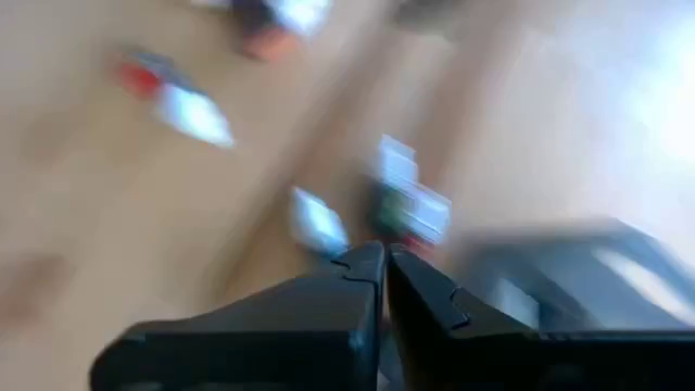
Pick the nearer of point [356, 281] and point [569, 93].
Point [356, 281] sits closer.
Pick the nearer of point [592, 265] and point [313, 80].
Point [313, 80] sits closer.
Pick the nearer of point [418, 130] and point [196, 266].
Point [196, 266] sits closer.
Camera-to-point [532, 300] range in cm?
That's 22.1 centimeters.
